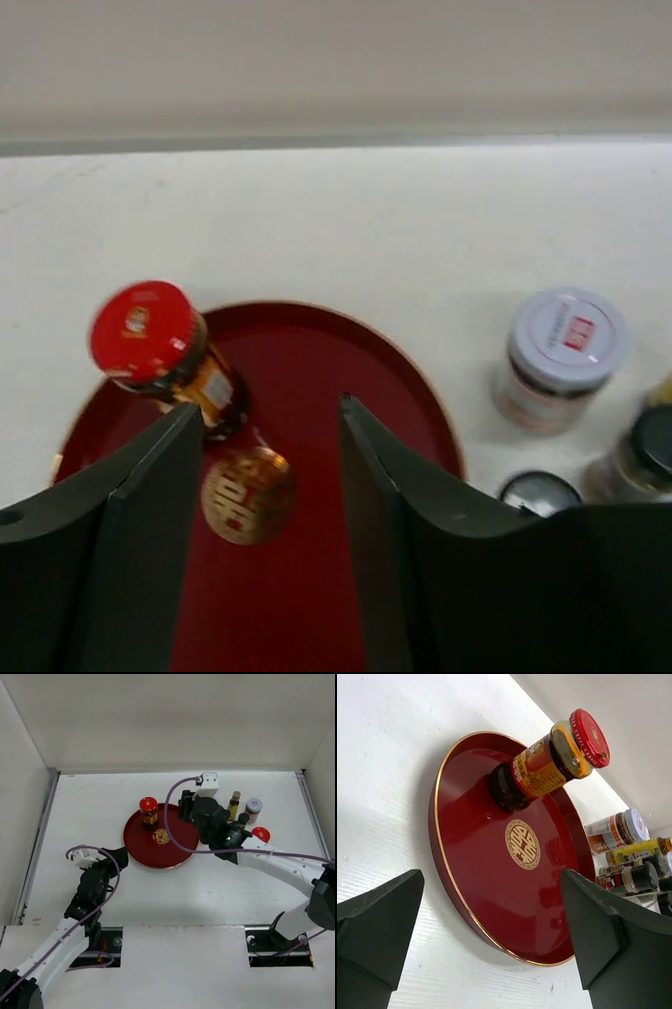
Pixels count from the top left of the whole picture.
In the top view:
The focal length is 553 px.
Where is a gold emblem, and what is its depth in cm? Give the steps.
Position in the image: (247, 494)
Opposite edges: (207, 524), (290, 466)
Apparent size = √((290 − 207)² + (524 − 466)²) = 101 px
Real size ≈ 7.2 cm
Distance from the camera = focal length × real size ÷ apparent size = 553 × 7.2 ÷ 101 = 39.4 cm
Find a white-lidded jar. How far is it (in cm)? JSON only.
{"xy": [557, 350], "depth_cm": 30.7}
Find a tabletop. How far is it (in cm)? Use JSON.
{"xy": [396, 224], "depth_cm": 48.9}
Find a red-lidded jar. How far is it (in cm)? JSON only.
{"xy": [162, 353], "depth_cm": 30.8}
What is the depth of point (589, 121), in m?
0.500
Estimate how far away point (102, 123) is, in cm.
63.7
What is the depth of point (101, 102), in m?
0.608
